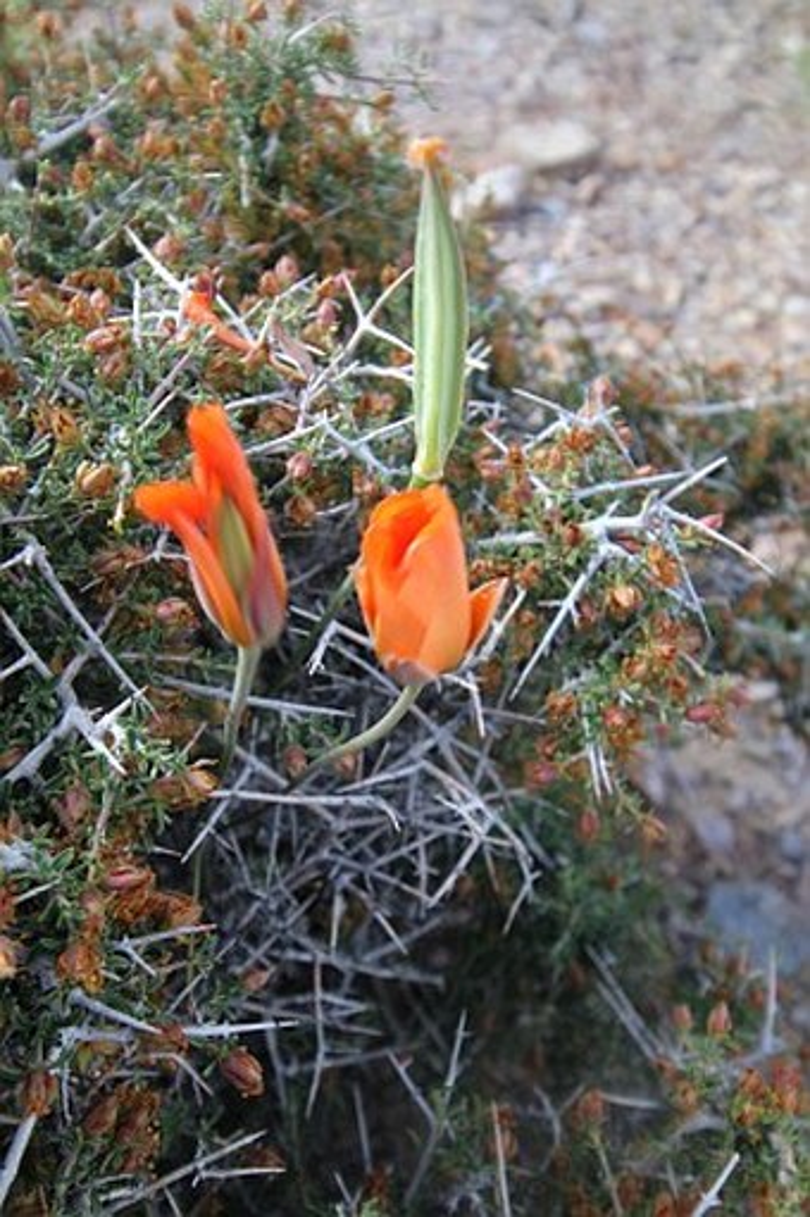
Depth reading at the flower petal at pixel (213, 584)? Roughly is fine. About 413 mm.
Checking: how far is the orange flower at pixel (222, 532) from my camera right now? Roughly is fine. About 407 mm.
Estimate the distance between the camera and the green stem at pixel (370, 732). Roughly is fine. About 453 mm.
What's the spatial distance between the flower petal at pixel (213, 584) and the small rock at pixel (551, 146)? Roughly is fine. About 645 mm.
